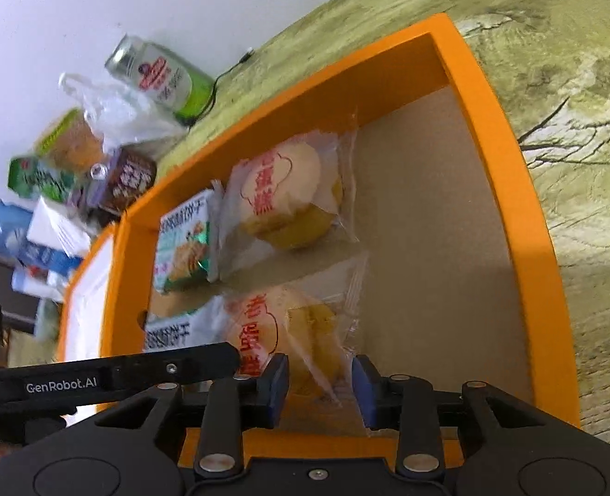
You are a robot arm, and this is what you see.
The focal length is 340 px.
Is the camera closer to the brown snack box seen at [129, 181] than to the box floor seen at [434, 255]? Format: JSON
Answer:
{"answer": false}
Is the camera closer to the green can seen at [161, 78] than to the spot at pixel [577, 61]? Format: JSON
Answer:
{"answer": false}
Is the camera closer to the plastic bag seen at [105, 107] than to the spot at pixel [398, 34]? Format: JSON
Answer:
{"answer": false}
